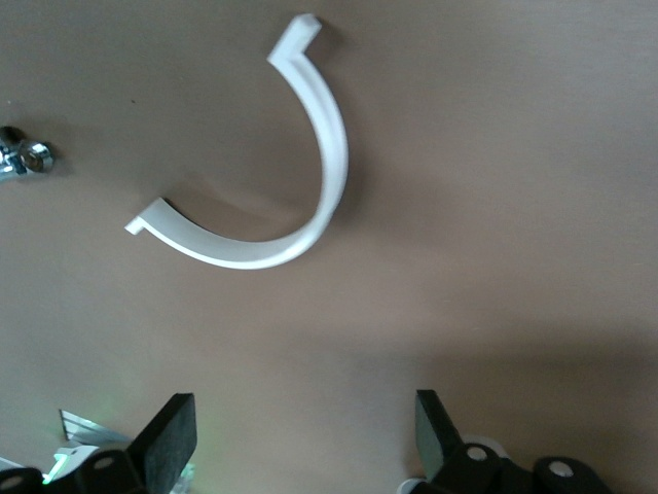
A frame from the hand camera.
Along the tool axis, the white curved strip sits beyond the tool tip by 5.0 inches.
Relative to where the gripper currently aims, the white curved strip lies 3.1 inches to the left and 2.1 inches up.
